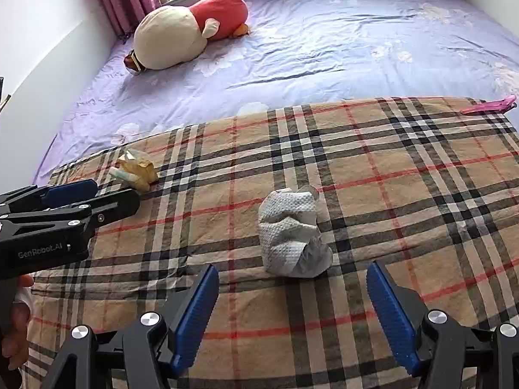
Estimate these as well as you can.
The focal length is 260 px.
* **the crumpled grey-white paper towel at pixel (293, 236) span across:** 3.2 cm
* **closer one (the crumpled grey-white paper towel at pixel (293, 236), the pink clip at pixel (492, 105)):** the crumpled grey-white paper towel
* **the crumpled grey-white paper towel at pixel (293, 236) actual length:** 5.1 cm
* **Euclidean distance the pink clip at pixel (492, 105) to the plaid cloth at pixel (381, 195):** 18.2 cm
